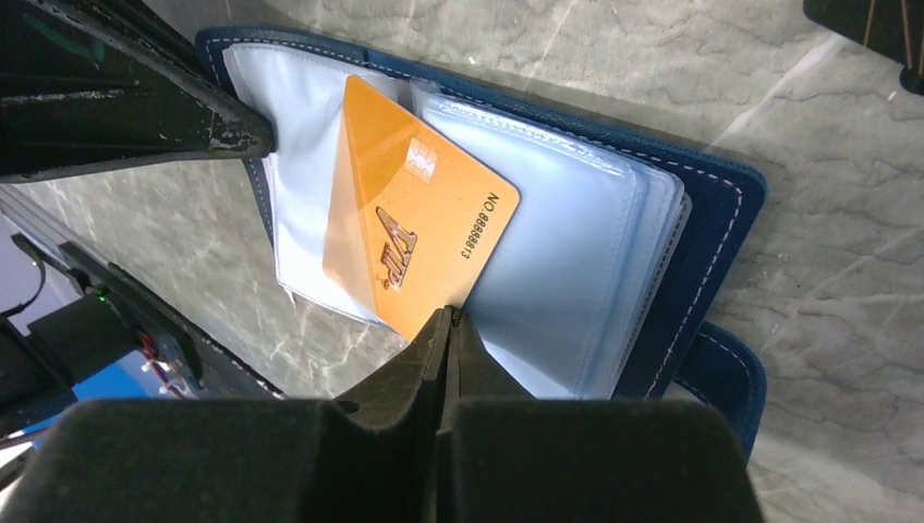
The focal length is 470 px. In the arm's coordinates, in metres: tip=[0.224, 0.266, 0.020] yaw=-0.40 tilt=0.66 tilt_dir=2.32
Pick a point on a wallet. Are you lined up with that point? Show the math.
Wallet: pixel (688, 353)
Spot straight below the gripper: (472, 300)
Offset right in the picture ≈ 0.065 m
Offset up in the picture ≈ 0.015 m, ignoring height (the point only appears below the landing spot because of the viewpoint)
Picture right, in the arm's axes = (cos(yaw), sin(yaw)) = (cos(-0.40), sin(-0.40)) = (0.921, -0.389)
Picture up, in the arm's axes = (-sin(yaw), cos(yaw)) = (0.389, 0.921)
Move = offset right × picture right + offset up × picture up = 0.065 × (0.921, -0.389) + 0.015 × (0.389, 0.921) = (0.066, -0.011) m
Target = tip + move = (0.224, 0.266) + (0.066, -0.011) = (0.290, 0.255) m
Distance to move = √(0.066² + (-0.011)²) = 0.067 m
Lined up (within 0.02 m)? 0.067 ≥ 0.02, so no
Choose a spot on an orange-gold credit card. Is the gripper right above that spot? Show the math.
Orange-gold credit card: pixel (422, 204)
Spot straight below the gripper: (472, 300)
Offset right in the picture ≈ -0.010 m
Offset up in the picture ≈ 0.037 m
Picture right, in the arm's axes = (cos(yaw), sin(yaw)) = (cos(-0.40), sin(-0.40)) = (0.921, -0.389)
Picture up, in the arm's axes = (-sin(yaw), cos(yaw)) = (0.389, 0.921)
Move = offset right × picture right + offset up × picture up = -0.010 × (0.921, -0.389) + 0.037 × (0.389, 0.921) = (0.005, 0.038) m
Target = tip + move = (0.224, 0.266) + (0.005, 0.038) = (0.229, 0.304) m
Distance to move = √(0.005² + 0.038²) = 0.038 m
Lined up (within 0.02 m)? 0.038 ≥ 0.02, so no
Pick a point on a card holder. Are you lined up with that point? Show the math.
Card holder: pixel (722, 184)
Spot straight below the gripper: (472, 300)
Offset right in the picture ≈ 0.061 m
Offset up in the picture ≈ 0.061 m
Picture right, in the arm's axes = (cos(yaw), sin(yaw)) = (cos(-0.40), sin(-0.40)) = (0.921, -0.389)
Picture up, in the arm's axes = (-sin(yaw), cos(yaw)) = (0.389, 0.921)
Move = offset right × picture right + offset up × picture up = 0.061 × (0.921, -0.389) + 0.061 × (0.389, 0.921) = (0.080, 0.032) m
Target = tip + move = (0.224, 0.266) + (0.080, 0.032) = (0.304, 0.298) m
Distance to move = √(0.080² + 0.032²) = 0.086 m
Lined up (within 0.02 m)? 0.086 ≥ 0.02, so no
